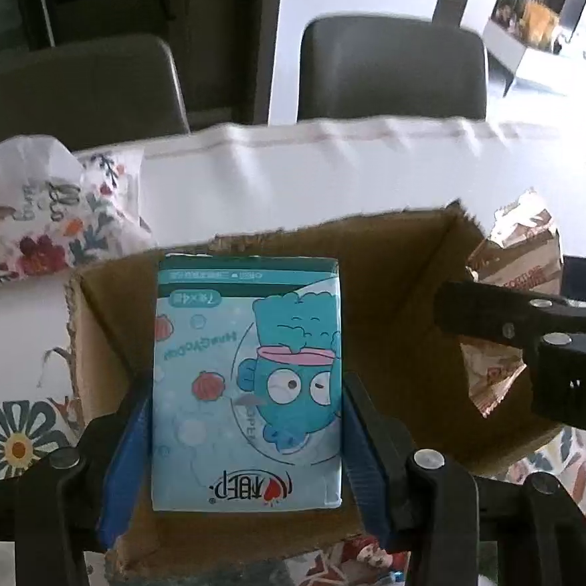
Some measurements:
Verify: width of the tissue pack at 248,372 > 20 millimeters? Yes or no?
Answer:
yes
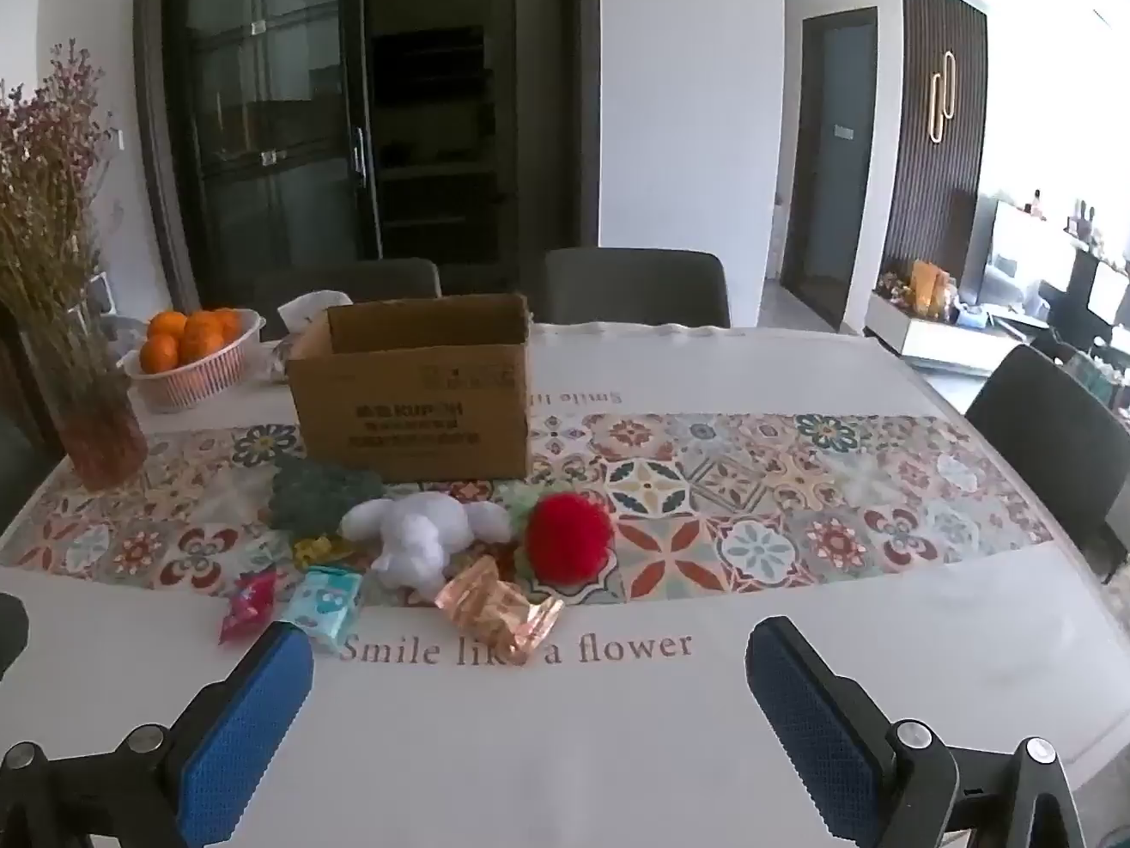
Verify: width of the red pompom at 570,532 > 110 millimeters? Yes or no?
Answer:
no
